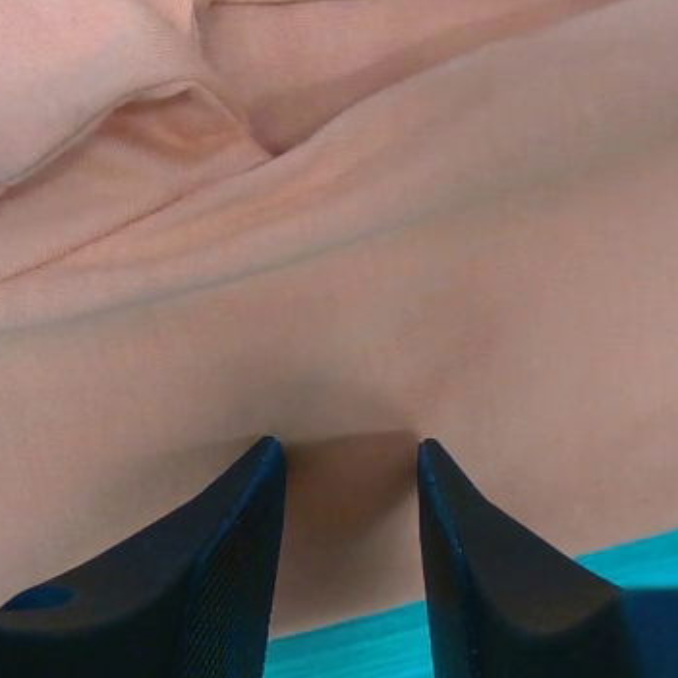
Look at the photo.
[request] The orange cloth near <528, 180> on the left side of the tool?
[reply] No
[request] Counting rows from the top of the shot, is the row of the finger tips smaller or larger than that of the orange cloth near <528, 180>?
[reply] Larger
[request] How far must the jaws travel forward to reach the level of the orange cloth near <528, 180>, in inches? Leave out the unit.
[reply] 1.6
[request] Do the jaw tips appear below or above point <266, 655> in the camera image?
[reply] Above
